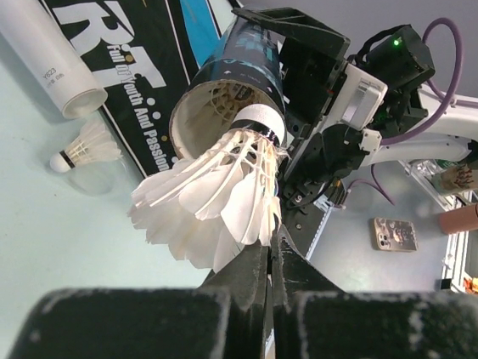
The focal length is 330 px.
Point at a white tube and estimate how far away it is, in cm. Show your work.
Position in the image: (29, 29)
Edge pixels: (25, 63), (62, 35)
Apparent span = √((62 - 25)² + (63 - 35)²) = 46 px
Real span ≈ 6.2 cm
Depth = focal length × real span / apparent span = 330 × 6.2 / 46 = 44.5 cm
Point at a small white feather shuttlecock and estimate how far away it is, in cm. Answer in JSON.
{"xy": [216, 202], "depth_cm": 12.1}
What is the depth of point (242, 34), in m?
0.280
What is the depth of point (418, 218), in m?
0.868
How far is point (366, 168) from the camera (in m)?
0.815
